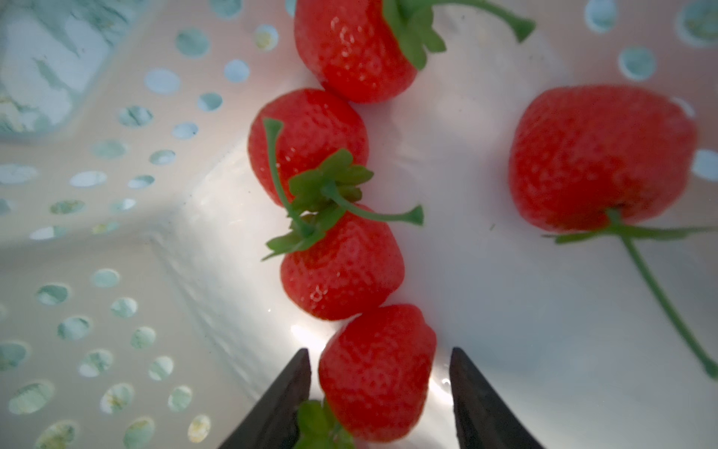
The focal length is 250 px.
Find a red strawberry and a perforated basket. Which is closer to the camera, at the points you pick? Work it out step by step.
Red strawberry: pixel (377, 357), depth: about 8.0 cm
Perforated basket: pixel (153, 329), depth: about 11.9 cm
Comparison: 8.0 < 11.9
Answer: red strawberry
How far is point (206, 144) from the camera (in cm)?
11.0
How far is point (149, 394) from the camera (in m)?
0.108
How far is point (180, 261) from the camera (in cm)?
12.9
